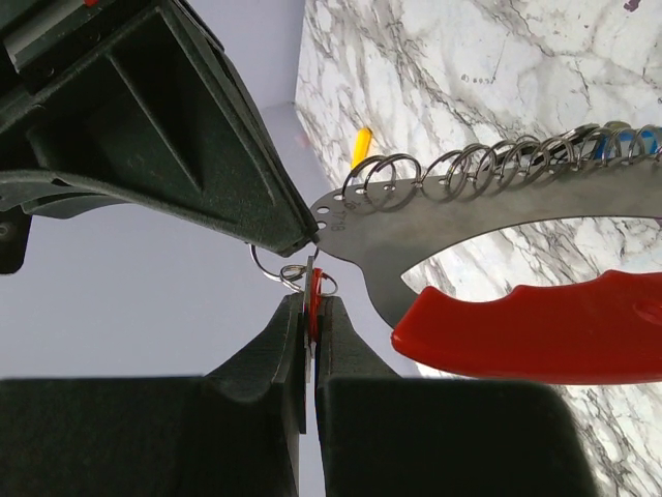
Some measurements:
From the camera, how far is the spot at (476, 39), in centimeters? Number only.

36.2

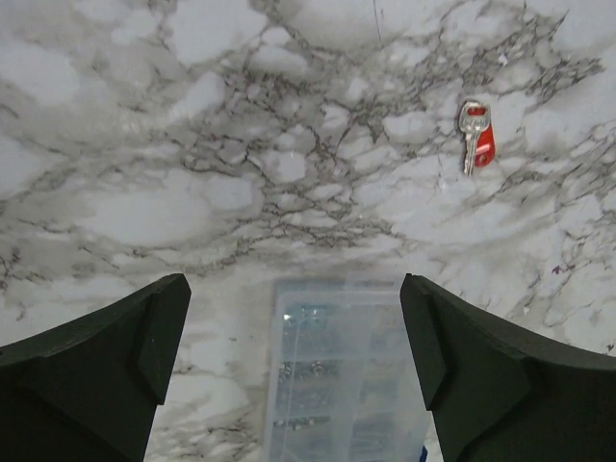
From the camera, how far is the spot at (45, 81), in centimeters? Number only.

21.4

